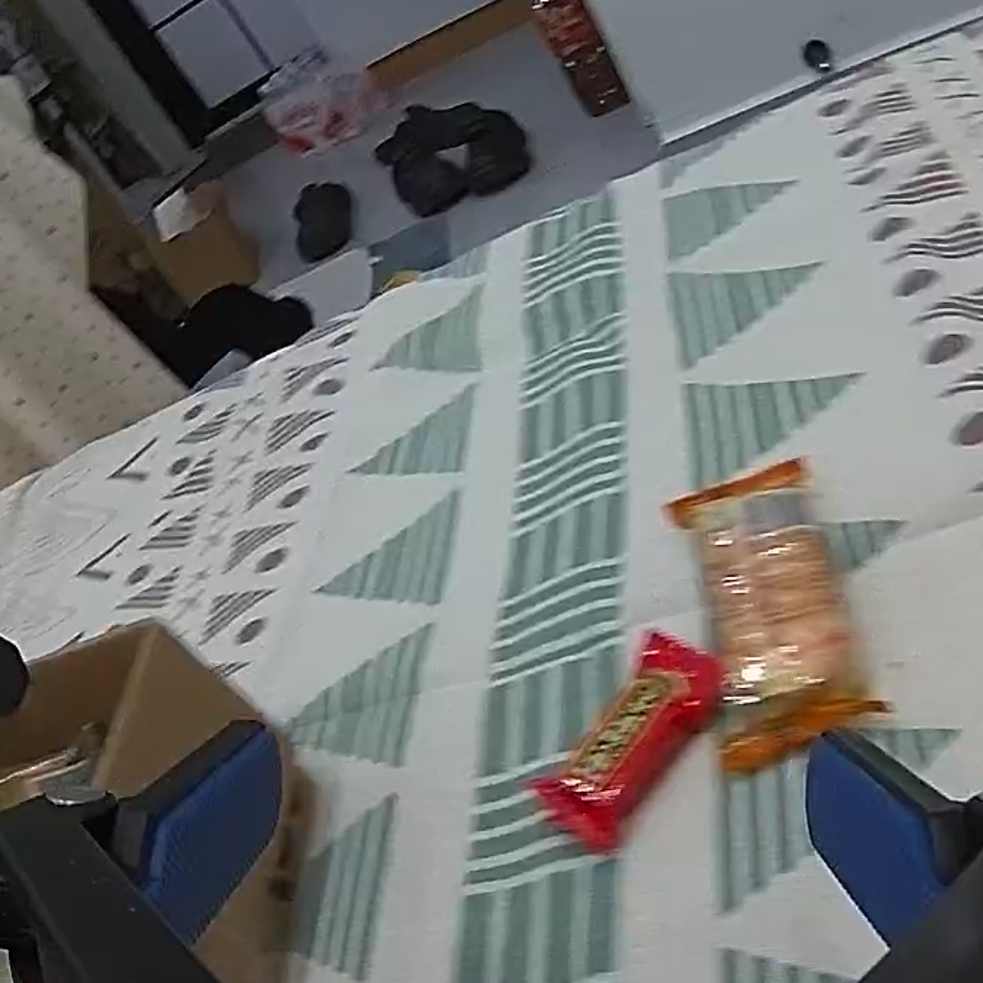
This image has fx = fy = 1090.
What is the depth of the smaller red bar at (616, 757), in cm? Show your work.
Physical size ~ 6.9 cm
Edges: (562, 831), (697, 650)
Size in the image = sqrt((697 - 562)**2 + (831 - 650)**2) = 226 px
Distance from the camera = focal length * physical size / size in the image = 1090 * 6.9 / 226 = 33.3 cm
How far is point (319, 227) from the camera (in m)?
2.080
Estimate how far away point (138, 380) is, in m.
1.041
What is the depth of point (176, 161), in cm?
327.3
